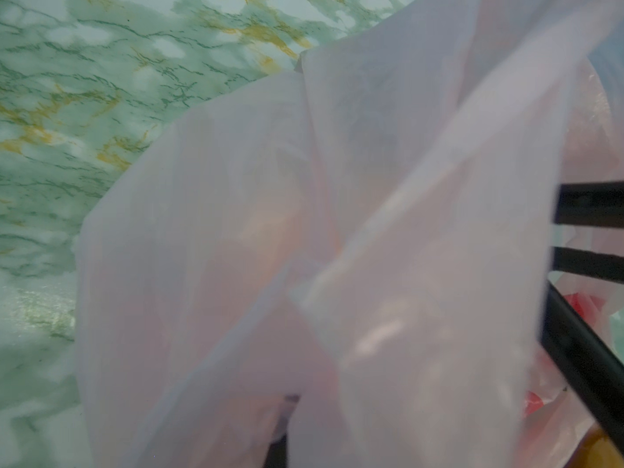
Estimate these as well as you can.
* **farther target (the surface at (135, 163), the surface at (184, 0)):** surface at (184, 0)
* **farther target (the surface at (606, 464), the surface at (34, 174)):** surface at (606, 464)
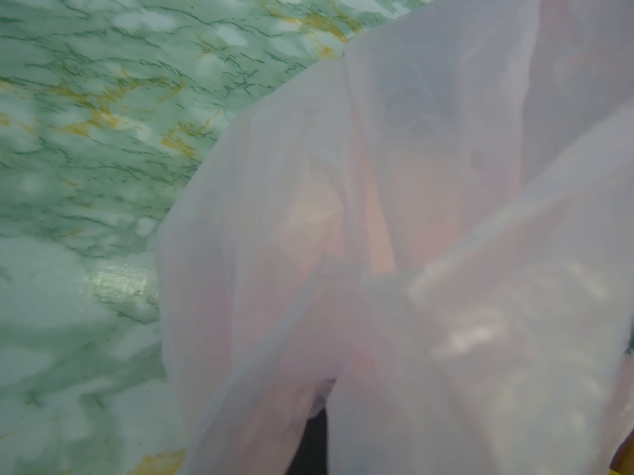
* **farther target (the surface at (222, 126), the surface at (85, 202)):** surface at (222, 126)
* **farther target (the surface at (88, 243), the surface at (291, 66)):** surface at (291, 66)
